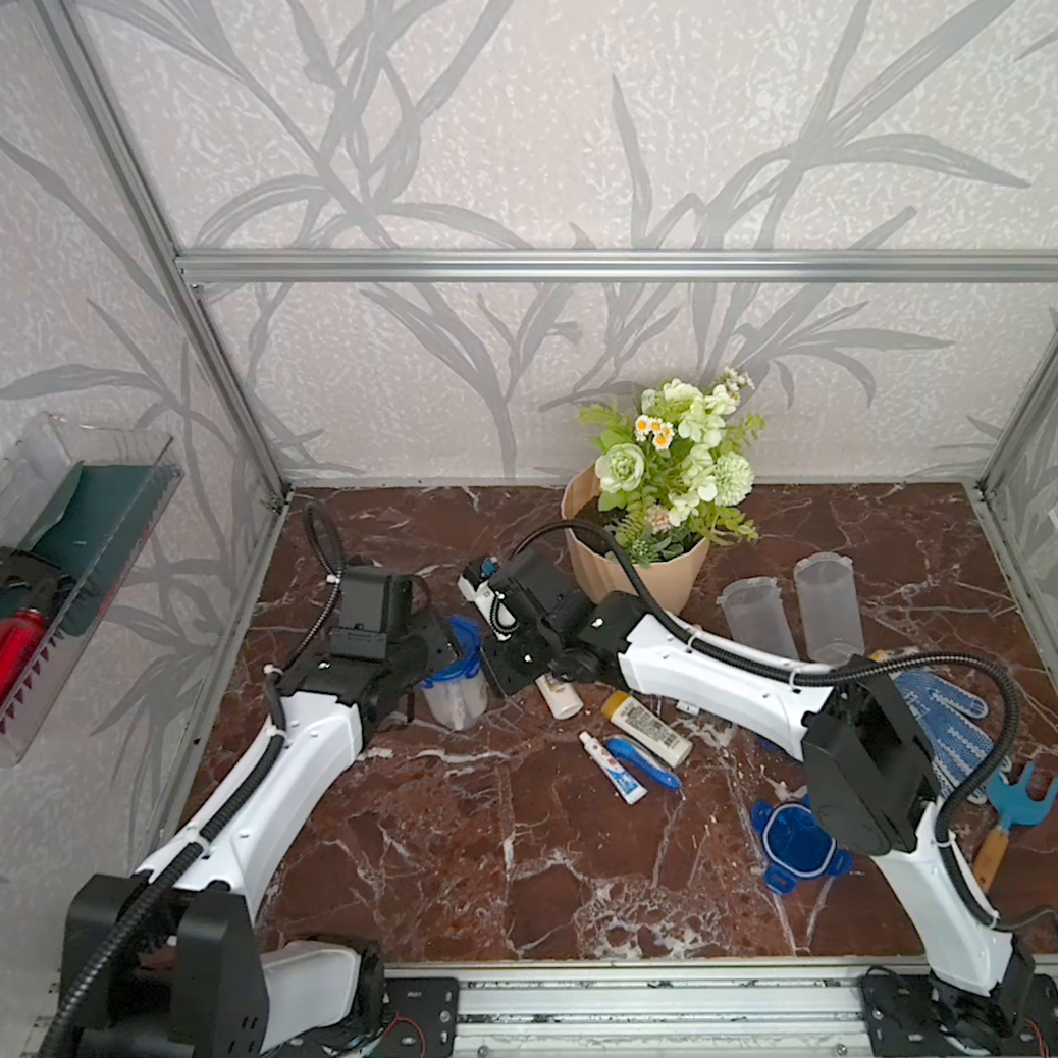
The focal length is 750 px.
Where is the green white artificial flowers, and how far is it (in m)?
(671, 477), 0.860 m
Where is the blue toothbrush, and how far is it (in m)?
(621, 748), 0.927 m
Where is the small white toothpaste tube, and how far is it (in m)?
(631, 791), 0.899 m
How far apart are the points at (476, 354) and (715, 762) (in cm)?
65.6
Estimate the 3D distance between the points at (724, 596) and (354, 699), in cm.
57.5
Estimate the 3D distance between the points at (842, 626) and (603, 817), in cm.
40.3
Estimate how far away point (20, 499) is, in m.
0.74
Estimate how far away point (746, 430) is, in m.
0.88
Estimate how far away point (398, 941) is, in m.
0.80
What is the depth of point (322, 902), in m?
0.83
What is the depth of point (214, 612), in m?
1.10
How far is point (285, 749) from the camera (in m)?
0.53
